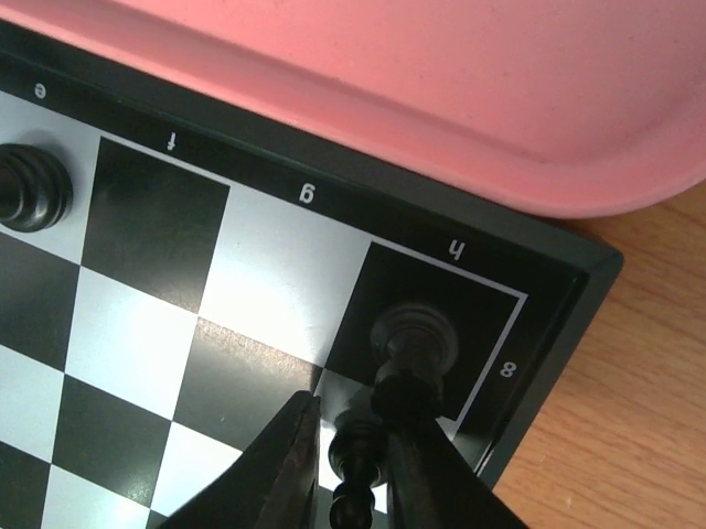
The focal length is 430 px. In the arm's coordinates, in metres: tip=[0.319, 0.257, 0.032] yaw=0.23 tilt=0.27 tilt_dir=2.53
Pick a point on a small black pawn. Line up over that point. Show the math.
Small black pawn: at (35, 182)
Where the gripper would land: (361, 408)
Gap right in the picture ≈ -0.068 m
Gap up in the picture ≈ 0.050 m
Picture right, in the arm's axes = (cos(yaw), sin(yaw)) = (cos(0.23), sin(0.23)) = (0.974, 0.228)
Picture up, in the arm's axes = (-sin(yaw), cos(yaw)) = (-0.228, 0.974)
Move = gap right * picture right + gap up * picture up = -0.068 * (0.974, 0.228) + 0.050 * (-0.228, 0.974) = (-0.078, 0.033) m
New position = tip + move = (0.319, 0.257) + (-0.078, 0.033) = (0.241, 0.290) m
Distance to move = sqrt((-0.078)^2 + 0.033^2) = 0.085 m
Lined up before moving (within 0.02 m)? 0.085 >= 0.02, so no
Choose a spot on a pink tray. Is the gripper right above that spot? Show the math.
Pink tray: at (547, 107)
Where the gripper would land: (361, 408)
Gap right in the picture ≈ 0.036 m
Gap up in the picture ≈ 0.066 m
Picture right, in the arm's axes = (cos(yaw), sin(yaw)) = (cos(0.23), sin(0.23)) = (0.974, 0.228)
Picture up, in the arm's axes = (-sin(yaw), cos(yaw)) = (-0.228, 0.974)
Move = gap right * picture right + gap up * picture up = 0.036 * (0.974, 0.228) + 0.066 * (-0.228, 0.974) = (0.020, 0.072) m
New position = tip + move = (0.319, 0.257) + (0.020, 0.072) = (0.339, 0.329) m
Distance to move = sqrt(0.020^2 + 0.072^2) = 0.075 m
Lined up (within 0.02 m)? 0.075 >= 0.02, so no
